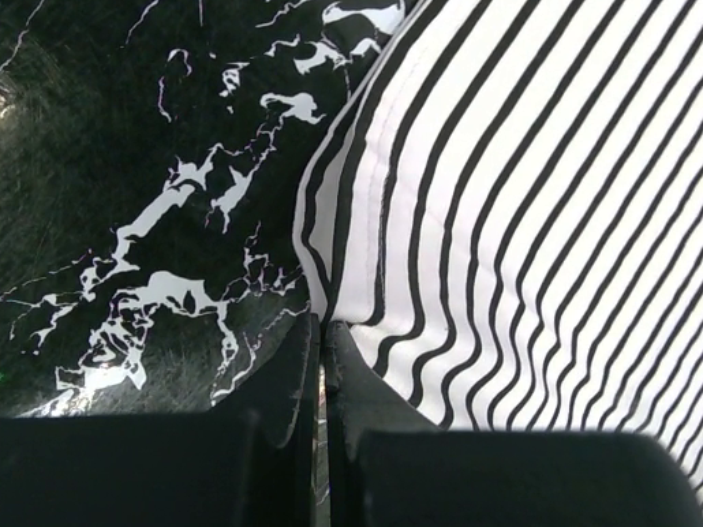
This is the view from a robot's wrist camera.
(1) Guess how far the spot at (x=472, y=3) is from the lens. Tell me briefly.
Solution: The spot at (x=472, y=3) is at a depth of 210 millimetres.
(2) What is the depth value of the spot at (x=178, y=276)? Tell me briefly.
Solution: In camera coordinates, the spot at (x=178, y=276) has a depth of 180 millimetres.
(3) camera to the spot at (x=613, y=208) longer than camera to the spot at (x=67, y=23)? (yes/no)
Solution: yes
